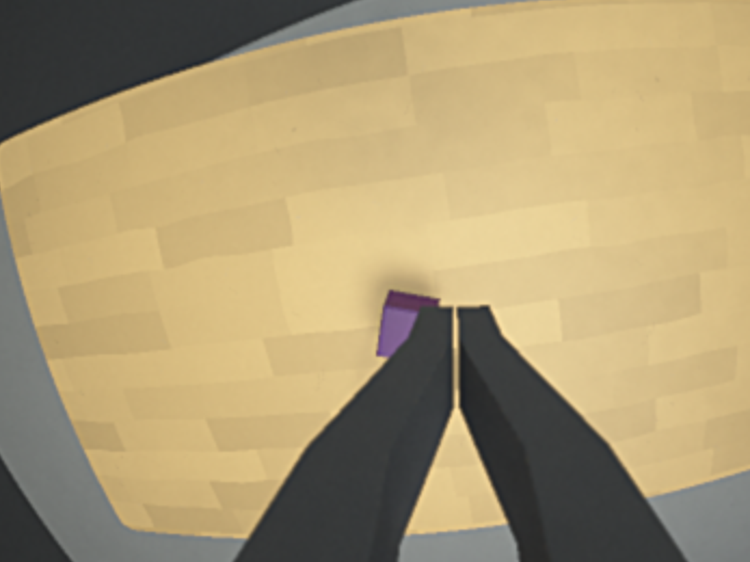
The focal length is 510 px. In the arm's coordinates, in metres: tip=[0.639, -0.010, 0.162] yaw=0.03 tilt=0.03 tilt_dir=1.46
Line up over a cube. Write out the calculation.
Cube: pixel (398, 318)
Where the gripper would land: (453, 253)
Error right in the picture ≈ -0.027 m
Error up in the picture ≈ -0.025 m
Picture right, in the arm's axes = (cos(yaw), sin(yaw)) = (cos(0.03), sin(0.03)) = (1.000, 0.030)
Picture up, in the arm's axes = (-sin(yaw), cos(yaw)) = (-0.030, 1.000)
Move = error right · picture right + error up · picture up = -0.027 · (1.000, 0.030) + (-0.025) · (-0.030, 1.000) = (-0.026, -0.026) m
New position = tip + move = (0.639, -0.010) + (-0.026, -0.026) = (0.613, -0.036) m
Length of the move = √((-0.026)² + (-0.026)²) = 0.037 m
Already lined up (within 0.02 m)? 0.037 ≥ 0.02, so no
